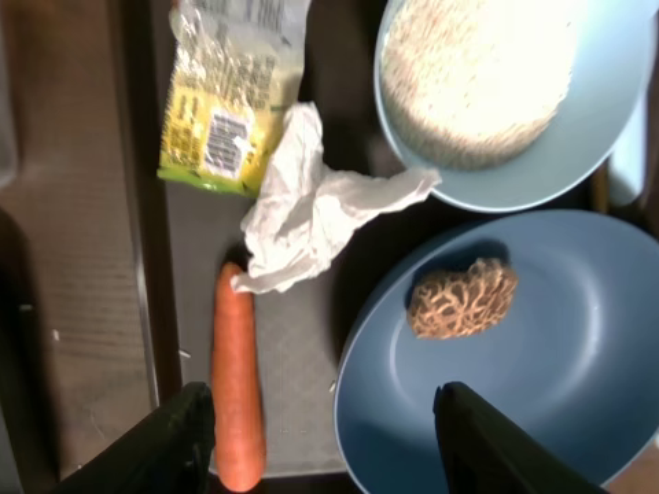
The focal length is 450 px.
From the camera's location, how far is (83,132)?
0.686 feet

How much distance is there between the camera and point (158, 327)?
24.0 centimetres

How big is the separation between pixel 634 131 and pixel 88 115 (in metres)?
0.280

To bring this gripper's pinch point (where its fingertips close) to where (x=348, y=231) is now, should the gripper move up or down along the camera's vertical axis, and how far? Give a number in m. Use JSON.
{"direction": "up", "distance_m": 0.041}

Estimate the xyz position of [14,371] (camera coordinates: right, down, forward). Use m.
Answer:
(-0.160, 0.063, 0.223)

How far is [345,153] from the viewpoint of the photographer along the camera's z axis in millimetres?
229

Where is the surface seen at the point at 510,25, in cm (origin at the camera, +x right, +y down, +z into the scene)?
(8.4, -10.4, 20.7)

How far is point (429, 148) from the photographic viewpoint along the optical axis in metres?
0.223

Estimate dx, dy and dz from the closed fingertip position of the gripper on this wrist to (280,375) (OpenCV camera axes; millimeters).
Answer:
(-28, 43, 173)

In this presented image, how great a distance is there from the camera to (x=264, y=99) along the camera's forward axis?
0.183 meters

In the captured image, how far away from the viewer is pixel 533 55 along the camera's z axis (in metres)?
0.213

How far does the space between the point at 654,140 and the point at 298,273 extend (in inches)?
8.32

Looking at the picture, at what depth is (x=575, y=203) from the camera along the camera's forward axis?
254 millimetres

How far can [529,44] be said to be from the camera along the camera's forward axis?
211 mm

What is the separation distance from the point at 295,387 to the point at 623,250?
197mm

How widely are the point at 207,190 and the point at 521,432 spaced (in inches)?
7.32

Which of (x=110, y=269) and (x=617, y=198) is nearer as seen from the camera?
(x=110, y=269)

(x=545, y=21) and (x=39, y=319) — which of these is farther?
(x=39, y=319)

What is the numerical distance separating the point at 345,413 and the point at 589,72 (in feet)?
0.675

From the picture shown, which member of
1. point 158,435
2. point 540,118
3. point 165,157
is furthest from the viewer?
point 540,118

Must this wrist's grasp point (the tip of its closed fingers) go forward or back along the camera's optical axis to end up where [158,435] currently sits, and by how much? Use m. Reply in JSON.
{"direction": "back", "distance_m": 0.027}

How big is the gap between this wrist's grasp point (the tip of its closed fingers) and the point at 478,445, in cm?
3.4

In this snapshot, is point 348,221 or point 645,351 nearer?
point 348,221

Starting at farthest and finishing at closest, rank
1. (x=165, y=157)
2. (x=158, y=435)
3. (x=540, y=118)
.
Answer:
(x=540, y=118) → (x=165, y=157) → (x=158, y=435)

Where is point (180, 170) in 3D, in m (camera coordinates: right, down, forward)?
(-0.069, -0.035, 0.205)

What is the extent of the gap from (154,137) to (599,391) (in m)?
0.301

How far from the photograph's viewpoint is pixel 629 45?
191 mm
